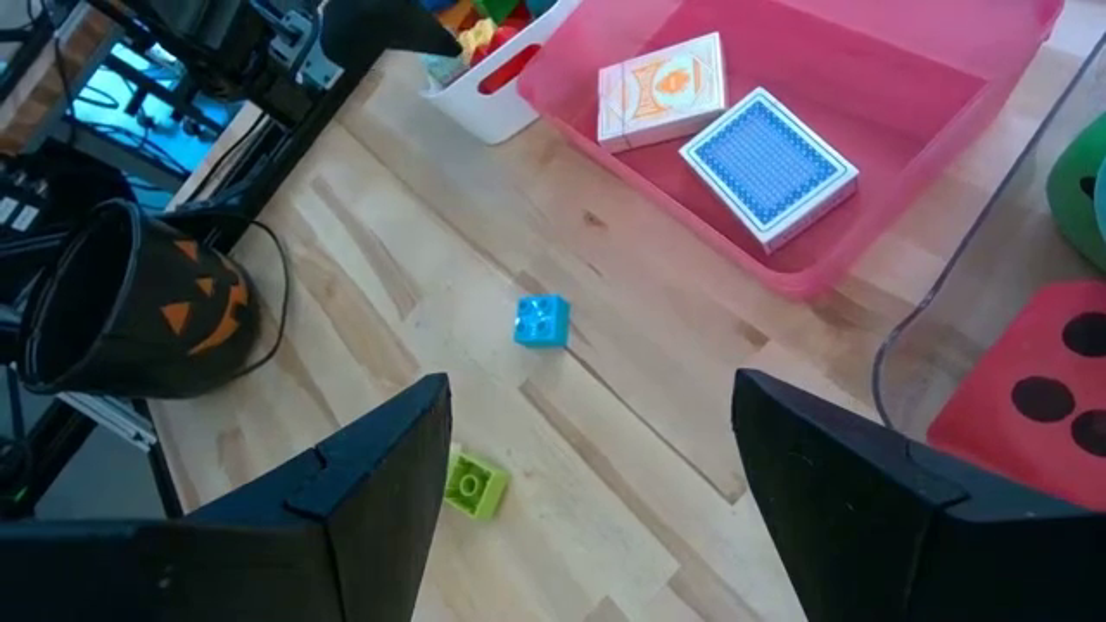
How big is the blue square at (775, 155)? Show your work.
Actual size ≈ 5.4 cm
Endpoints: (729, 193), (802, 134)
Size in pixels = √((802 − 729)² + (193 − 134)²) = 94 px
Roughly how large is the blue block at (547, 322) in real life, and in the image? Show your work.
Actual size ≈ 3.7 cm
Endpoints: (515, 322), (569, 322)
Size in pixels = 569 − 515 = 54 px
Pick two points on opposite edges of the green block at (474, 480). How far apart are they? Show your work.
Actual size ≈ 3.6 cm
Endpoints: (463, 510), (482, 460)
Size in pixels = √((482 − 463)² + (510 − 460)²) = 53 px
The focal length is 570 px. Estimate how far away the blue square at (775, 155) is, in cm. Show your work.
Depth = focal length × actual size / size in pixels = 570 × 5.4 / 94 = 32.7 cm
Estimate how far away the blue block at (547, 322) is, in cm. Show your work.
Depth = focal length × actual size / size in pixels = 570 × 3.7 / 54 = 39.1 cm
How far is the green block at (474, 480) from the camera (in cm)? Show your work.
Depth = focal length × actual size / size in pixels = 570 × 3.6 / 53 = 38.7 cm
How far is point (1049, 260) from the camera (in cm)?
27.9
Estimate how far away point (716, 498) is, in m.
0.316
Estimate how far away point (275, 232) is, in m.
0.605
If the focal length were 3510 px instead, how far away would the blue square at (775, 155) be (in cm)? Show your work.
Depth = focal length × actual size / size in pixels = 3510 × 5.4 / 94 = 201.6 cm
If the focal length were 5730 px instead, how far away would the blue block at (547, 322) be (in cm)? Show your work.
Depth = focal length × actual size / size in pixels = 5730 × 3.7 / 54 = 392.6 cm
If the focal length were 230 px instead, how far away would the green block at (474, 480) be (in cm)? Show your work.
Depth = focal length × actual size / size in pixels = 230 × 3.6 / 53 = 15.6 cm
